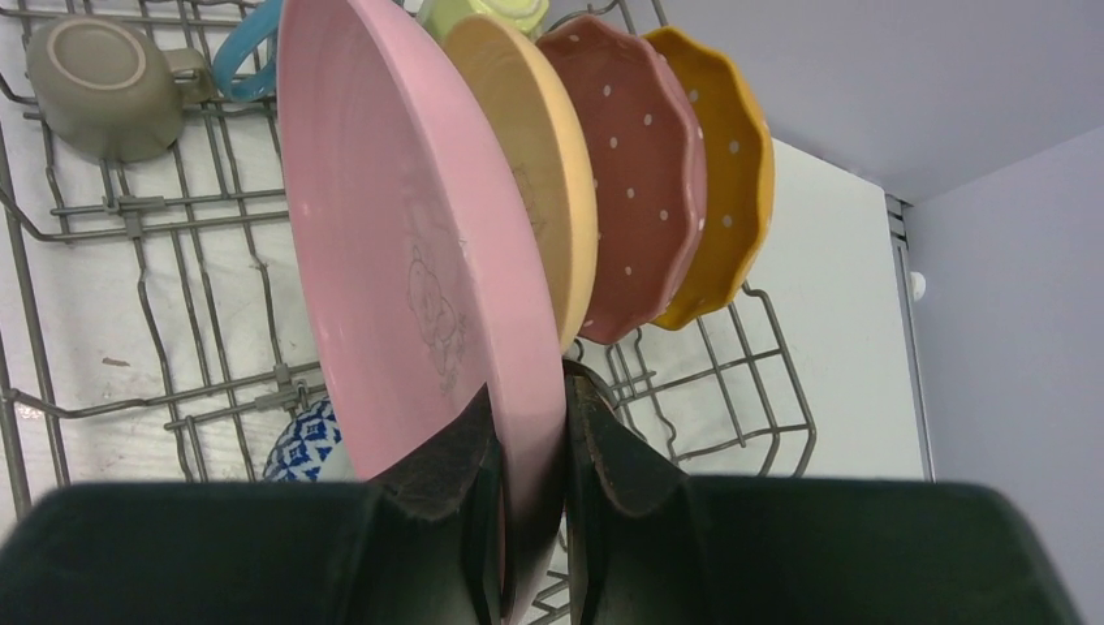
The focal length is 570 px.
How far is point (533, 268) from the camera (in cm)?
10.6
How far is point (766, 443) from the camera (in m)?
0.502
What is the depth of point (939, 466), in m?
0.635
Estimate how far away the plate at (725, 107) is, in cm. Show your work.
Real size ≈ 15.1 cm
Opposite edges: (708, 49), (715, 310)
Size in pixels = √((715 − 708)² + (310 − 49)²) = 261 px
Depth = focal length × real size / size in pixels = 570 × 15.1 / 261 = 33.0 cm
